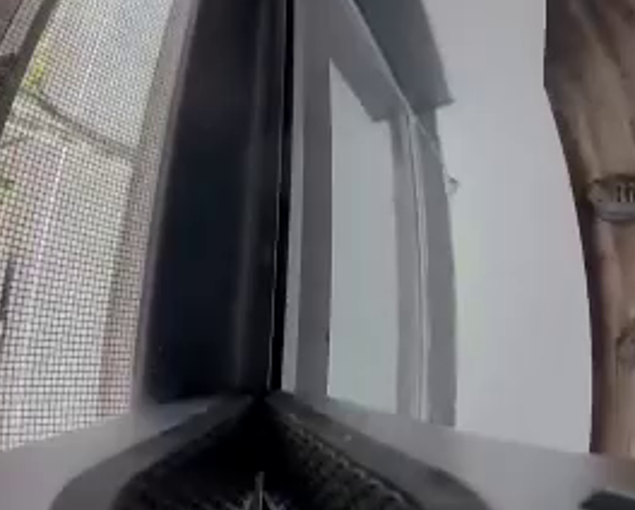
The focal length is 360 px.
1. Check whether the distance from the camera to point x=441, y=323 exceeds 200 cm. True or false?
False.
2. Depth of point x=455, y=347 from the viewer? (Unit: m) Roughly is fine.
0.85 m.
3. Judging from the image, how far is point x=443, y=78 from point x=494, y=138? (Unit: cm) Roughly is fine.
20 cm.
